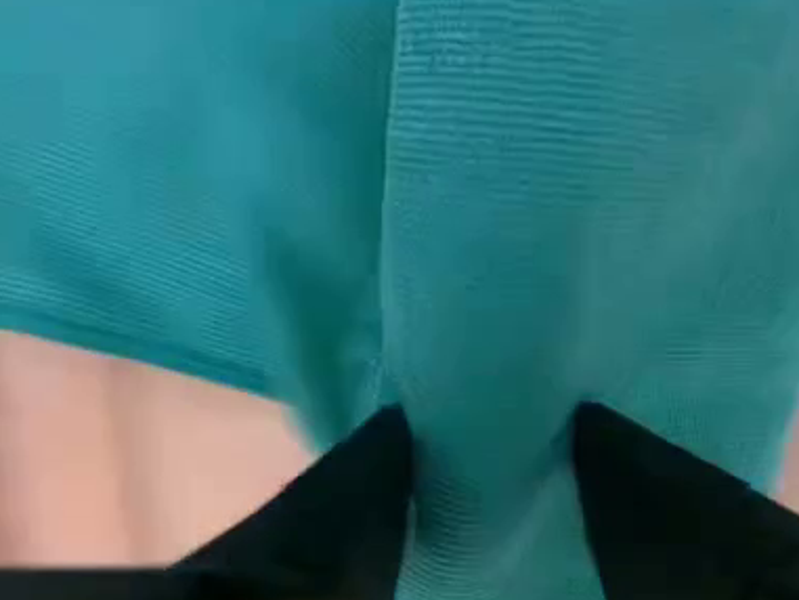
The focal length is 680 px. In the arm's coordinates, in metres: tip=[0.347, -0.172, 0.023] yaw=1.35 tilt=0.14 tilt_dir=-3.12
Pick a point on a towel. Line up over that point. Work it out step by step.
Towel: pixel (483, 412)
Where the gripper would land: (500, 442)
Offset right in the image: about -0.003 m
Offset up in the image: about 0.007 m
Image right, in the arm's axes = (cos(yaw), sin(yaw)) = (cos(1.35), sin(1.35)) = (0.219, 0.976)
Image up, in the arm's axes = (-sin(yaw), cos(yaw)) = (-0.976, 0.219)
Move = offset right * image right + offset up * image up = -0.003 * (0.219, 0.976) + 0.007 * (-0.976, 0.219) = (-0.007, -0.001) m
New position = tip + move = (0.347, -0.172) + (-0.007, -0.001) = (0.340, -0.173) m
Distance to move = sqrt((-0.007)^2 + (-0.001)^2) = 0.007 m
Lined up before moving (within 0.02 m)? 0.007 < 0.02, so yes
